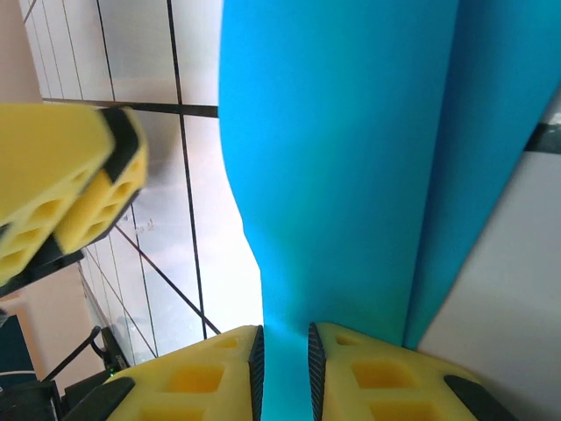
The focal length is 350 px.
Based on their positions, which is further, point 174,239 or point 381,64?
point 174,239

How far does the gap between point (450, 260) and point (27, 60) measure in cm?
65.6

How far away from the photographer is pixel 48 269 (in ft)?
0.51

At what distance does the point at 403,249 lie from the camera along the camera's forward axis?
0.07 metres

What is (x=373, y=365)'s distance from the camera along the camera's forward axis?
0.07 metres

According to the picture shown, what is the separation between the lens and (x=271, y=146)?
8.4 cm

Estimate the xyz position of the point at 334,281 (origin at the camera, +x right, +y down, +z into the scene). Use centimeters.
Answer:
(1.3, 1.6, 8.2)

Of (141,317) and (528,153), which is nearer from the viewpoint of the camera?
(528,153)

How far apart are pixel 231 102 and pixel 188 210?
78 mm

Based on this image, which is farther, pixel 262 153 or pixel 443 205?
pixel 262 153

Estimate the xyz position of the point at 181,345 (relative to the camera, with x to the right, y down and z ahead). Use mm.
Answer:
(-61, 82, 215)

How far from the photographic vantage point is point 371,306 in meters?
0.08

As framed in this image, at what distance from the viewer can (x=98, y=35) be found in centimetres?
20.8

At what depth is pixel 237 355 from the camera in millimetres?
71

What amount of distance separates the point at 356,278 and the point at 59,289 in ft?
2.37

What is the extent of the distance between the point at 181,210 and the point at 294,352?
9.3 centimetres

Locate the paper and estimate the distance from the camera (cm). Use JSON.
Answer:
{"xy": [342, 158], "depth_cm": 7.1}

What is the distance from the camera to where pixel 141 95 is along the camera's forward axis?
0.562 ft
